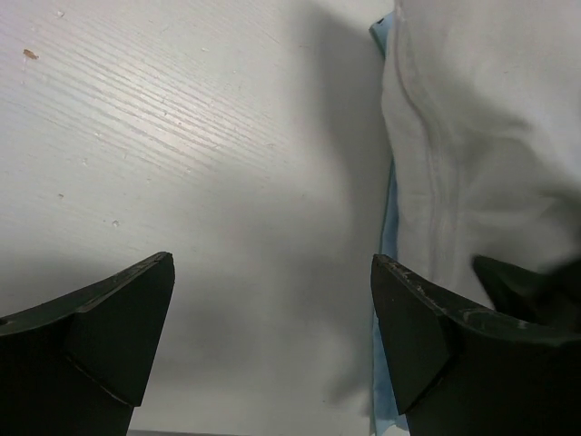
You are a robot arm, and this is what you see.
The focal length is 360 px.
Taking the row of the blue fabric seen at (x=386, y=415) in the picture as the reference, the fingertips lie above it.
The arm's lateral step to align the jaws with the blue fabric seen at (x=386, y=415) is 11.2 centimeters to the right.
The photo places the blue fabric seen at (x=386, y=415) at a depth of 36.5 centimeters.
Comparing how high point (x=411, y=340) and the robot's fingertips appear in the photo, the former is lower.
